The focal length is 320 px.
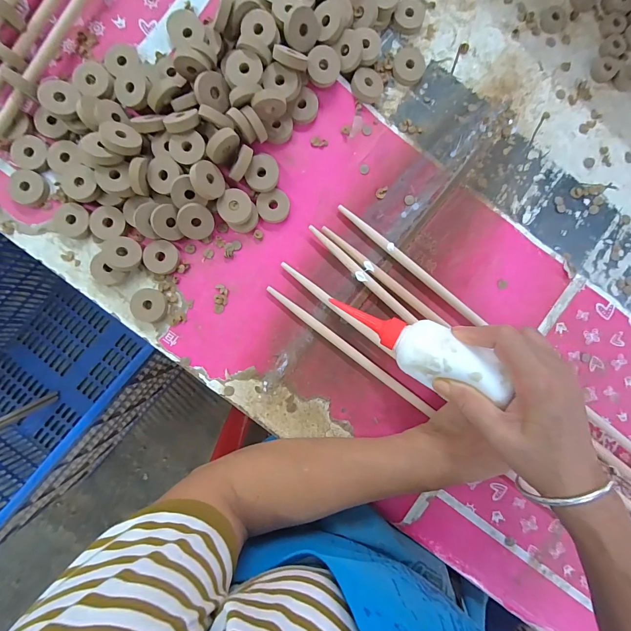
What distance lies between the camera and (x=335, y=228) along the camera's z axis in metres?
0.360

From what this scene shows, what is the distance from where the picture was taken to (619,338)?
1.236 feet

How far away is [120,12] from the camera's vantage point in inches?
13.48

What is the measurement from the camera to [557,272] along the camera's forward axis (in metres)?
0.373

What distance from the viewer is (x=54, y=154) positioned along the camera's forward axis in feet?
1.072

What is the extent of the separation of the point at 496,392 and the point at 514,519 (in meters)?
0.213

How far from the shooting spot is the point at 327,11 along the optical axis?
1.093 ft

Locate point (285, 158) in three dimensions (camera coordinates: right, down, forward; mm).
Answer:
(-32, -172, 353)

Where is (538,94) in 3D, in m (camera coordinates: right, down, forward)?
(0.261, -0.257, 0.377)

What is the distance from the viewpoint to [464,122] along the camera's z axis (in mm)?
370

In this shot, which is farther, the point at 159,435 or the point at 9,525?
the point at 159,435

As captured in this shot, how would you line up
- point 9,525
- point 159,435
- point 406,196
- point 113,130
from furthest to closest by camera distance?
point 159,435 → point 9,525 → point 406,196 → point 113,130

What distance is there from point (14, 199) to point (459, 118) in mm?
481

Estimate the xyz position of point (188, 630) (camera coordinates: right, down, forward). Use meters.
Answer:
(-0.068, 0.169, 0.174)

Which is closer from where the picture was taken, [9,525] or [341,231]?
[341,231]

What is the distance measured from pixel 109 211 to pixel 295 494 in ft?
1.093

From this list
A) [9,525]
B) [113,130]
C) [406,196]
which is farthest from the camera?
[9,525]

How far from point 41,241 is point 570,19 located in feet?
2.104

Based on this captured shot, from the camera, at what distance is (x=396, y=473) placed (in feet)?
1.003

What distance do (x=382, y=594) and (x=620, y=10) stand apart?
25.50 inches

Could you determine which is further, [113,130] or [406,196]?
[406,196]

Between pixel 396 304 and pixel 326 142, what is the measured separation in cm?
19.5

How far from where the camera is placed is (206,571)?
20.9 cm
